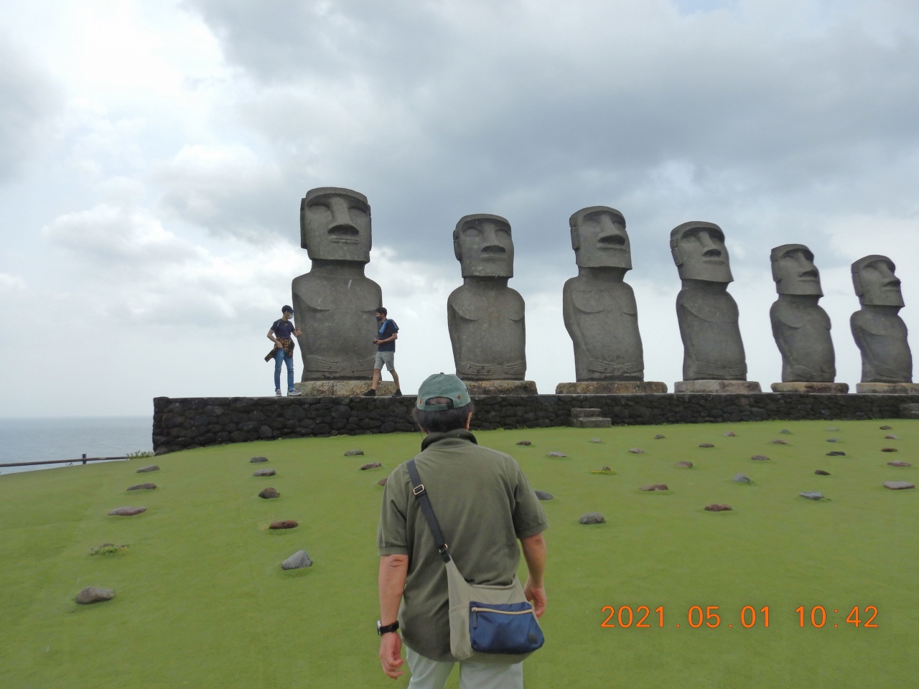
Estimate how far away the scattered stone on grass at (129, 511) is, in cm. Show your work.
Endpoints: (109, 511), (144, 511)
Real size ≈ 26.7 cm
Apparent size = 144 − 109 = 35 px
Focal length ≈ 640 px
Distance = focal length × real size ÷ apparent size = 640 × 26.7 ÷ 35 = 488.2 cm
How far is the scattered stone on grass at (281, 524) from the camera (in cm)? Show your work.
Endpoints: (269, 525), (298, 523)
Real size ≈ 20.3 cm
Apparent size = √((298 − 269)² + (525 − 523)²) = 29 px
Distance = focal length × real size ÷ apparent size = 640 × 20.3 ÷ 29 = 448.0 cm
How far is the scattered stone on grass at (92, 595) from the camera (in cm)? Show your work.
Endpoints: (74, 598), (115, 593)
Real size ≈ 21.7 cm
Apparent size = √((115 − 74)² + (598 − 593)²) = 41 px
Distance = focal length × real size ÷ apparent size = 640 × 21.7 ÷ 41 = 338.7 cm
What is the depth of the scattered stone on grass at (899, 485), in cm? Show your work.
Endpoints: (882, 485), (915, 485)
Real size ≈ 27.9 cm
Apparent size = 915 − 882 = 33 px
Distance = focal length × real size ÷ apparent size = 640 × 27.9 ÷ 33 = 541.1 cm
